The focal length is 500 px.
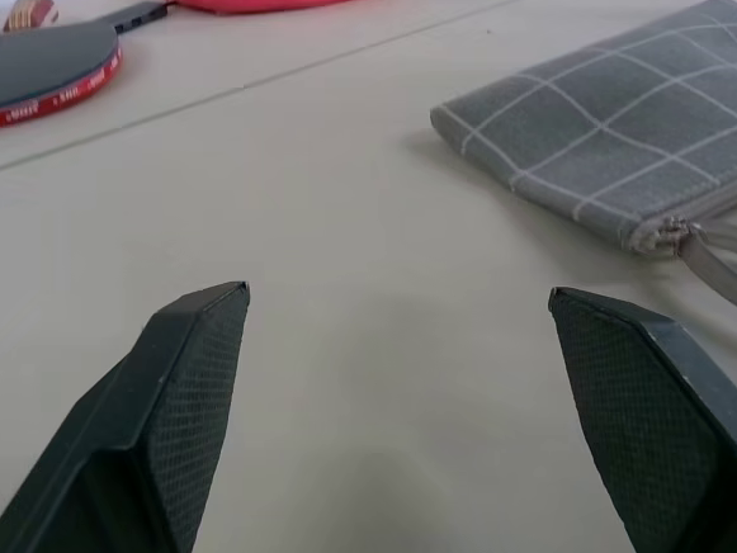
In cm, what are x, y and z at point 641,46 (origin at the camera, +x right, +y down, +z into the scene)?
(12.7, -10.7, 22.9)

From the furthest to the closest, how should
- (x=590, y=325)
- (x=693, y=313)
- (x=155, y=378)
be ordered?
(x=693, y=313)
(x=590, y=325)
(x=155, y=378)

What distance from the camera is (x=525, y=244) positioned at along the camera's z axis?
0.188 meters

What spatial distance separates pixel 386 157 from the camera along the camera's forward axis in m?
0.240

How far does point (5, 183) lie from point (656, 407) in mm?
286

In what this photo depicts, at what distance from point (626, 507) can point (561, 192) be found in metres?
0.135

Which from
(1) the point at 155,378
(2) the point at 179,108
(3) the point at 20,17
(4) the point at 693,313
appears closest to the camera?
(1) the point at 155,378

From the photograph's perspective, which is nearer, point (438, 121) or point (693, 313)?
point (693, 313)

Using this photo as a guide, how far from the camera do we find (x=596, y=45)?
236mm

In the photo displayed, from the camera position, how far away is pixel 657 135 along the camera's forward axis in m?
0.200

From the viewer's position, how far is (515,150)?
209 millimetres

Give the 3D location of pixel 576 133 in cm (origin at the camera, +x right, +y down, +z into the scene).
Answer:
(8.6, -6.0, 20.7)

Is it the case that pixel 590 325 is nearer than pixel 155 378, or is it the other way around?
pixel 155 378

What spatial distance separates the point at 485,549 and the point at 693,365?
58 millimetres

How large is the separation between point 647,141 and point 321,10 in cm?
34.5

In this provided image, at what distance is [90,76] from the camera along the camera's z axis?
1.002 ft

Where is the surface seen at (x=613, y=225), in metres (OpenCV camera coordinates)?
(0.080, -0.017, 0.164)

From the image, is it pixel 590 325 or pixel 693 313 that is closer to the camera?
pixel 590 325

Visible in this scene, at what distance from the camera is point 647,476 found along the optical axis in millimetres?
70

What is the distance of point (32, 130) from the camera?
280 mm

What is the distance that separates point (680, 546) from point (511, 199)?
16.4cm

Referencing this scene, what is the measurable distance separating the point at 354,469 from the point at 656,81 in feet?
0.682

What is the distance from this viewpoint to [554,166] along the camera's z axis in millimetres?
201
